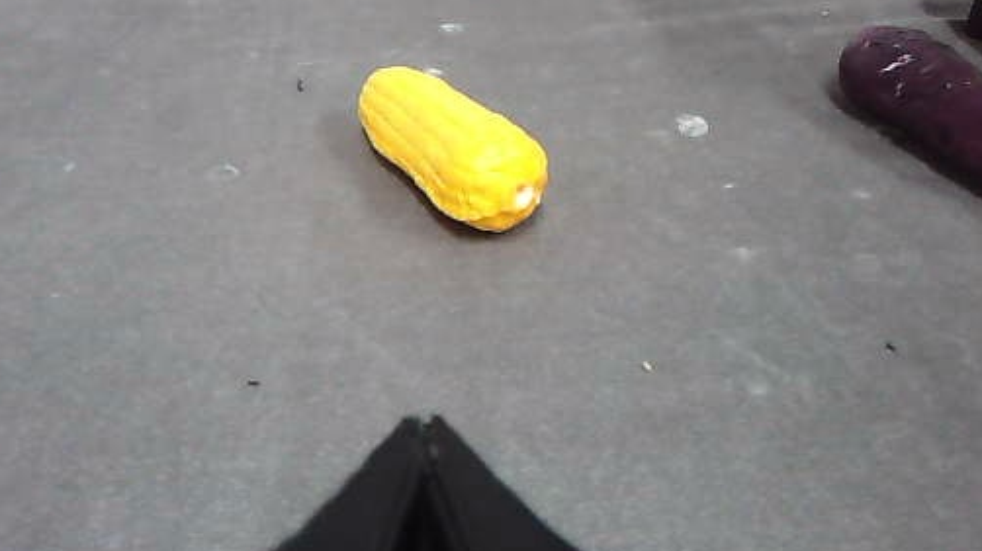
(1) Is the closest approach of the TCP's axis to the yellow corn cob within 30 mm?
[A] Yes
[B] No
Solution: A
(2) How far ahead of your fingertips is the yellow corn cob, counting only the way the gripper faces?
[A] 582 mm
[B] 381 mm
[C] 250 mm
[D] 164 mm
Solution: C
